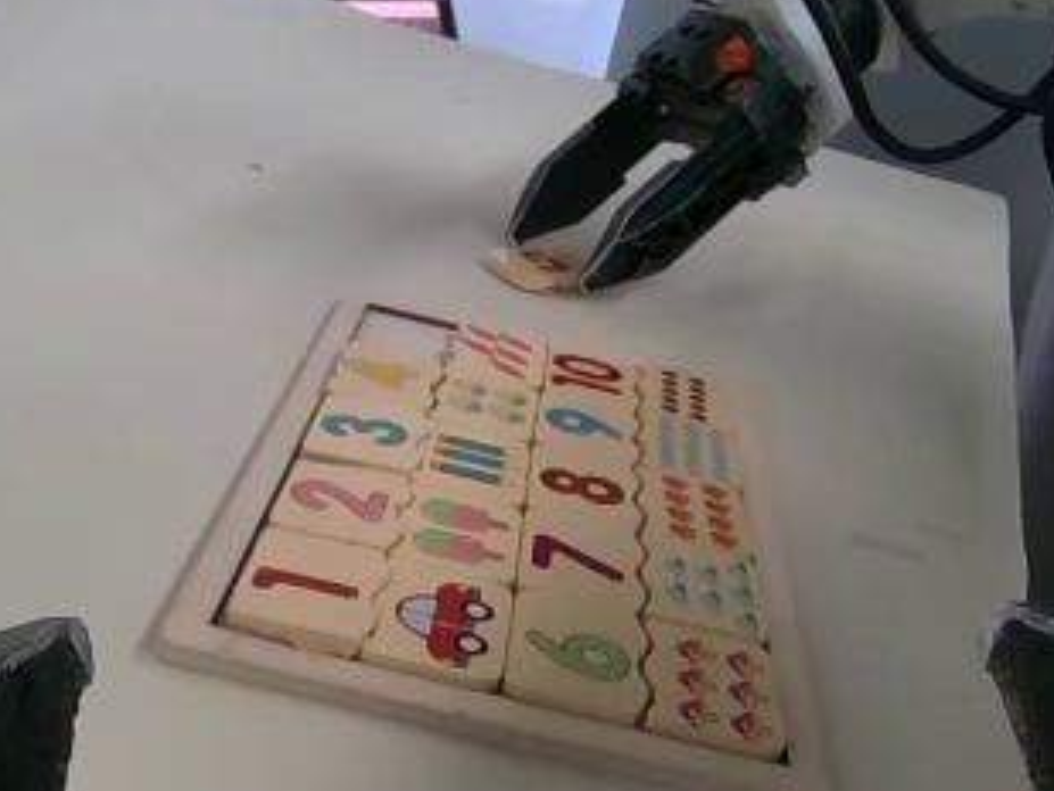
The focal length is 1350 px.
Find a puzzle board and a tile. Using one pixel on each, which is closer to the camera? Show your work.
Puzzle board: at (489, 533), depth: about 30.4 cm
Tile: at (305, 588), depth: about 26.7 cm
Compare the depths: 26.7 < 30.4
Closer to the camera: tile
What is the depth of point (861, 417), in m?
0.42
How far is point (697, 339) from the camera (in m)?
0.45
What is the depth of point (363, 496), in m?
0.30
